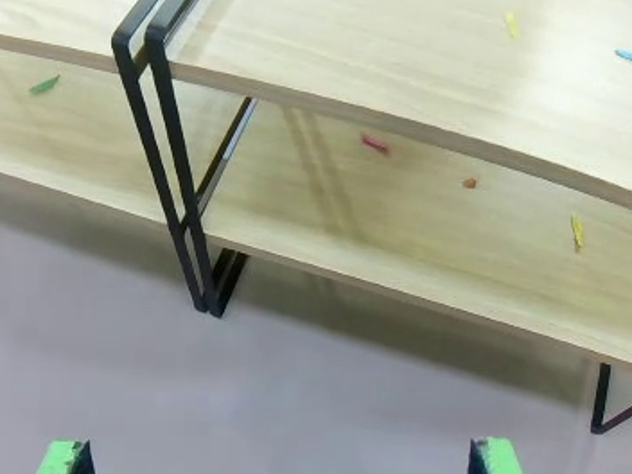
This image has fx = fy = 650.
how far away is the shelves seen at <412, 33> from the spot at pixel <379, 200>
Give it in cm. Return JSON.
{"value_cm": 17.9}
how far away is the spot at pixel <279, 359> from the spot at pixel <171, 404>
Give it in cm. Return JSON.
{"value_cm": 11.1}
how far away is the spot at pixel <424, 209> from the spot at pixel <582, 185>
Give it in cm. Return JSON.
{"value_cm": 19.6}
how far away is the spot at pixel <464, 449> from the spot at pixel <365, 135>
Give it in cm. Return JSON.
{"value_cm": 29.8}
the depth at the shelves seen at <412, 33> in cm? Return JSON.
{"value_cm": 35.1}
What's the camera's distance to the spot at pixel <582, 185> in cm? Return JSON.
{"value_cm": 31.6}
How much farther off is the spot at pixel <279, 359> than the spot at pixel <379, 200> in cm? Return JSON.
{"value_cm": 9.8}
